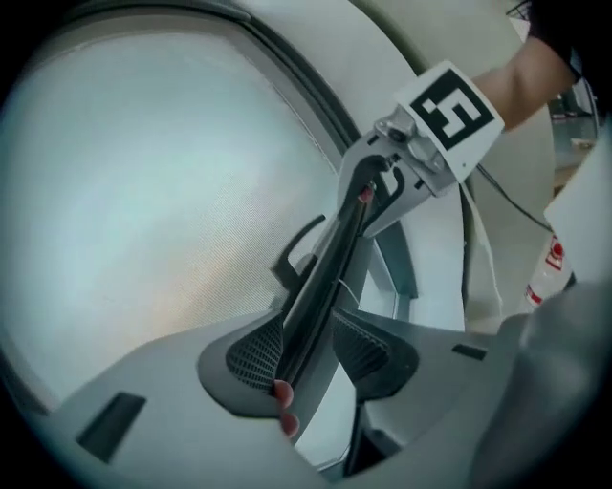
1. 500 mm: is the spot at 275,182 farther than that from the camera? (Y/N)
N
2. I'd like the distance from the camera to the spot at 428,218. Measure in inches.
The spot at 428,218 sits about 17.7 in away.
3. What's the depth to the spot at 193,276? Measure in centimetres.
Close to 13.1 cm.
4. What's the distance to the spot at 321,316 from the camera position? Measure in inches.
I'd estimate 6.4 in.
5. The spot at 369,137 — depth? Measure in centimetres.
About 13.6 cm.
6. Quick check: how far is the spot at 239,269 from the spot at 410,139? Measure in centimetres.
Roughly 23.2 cm.
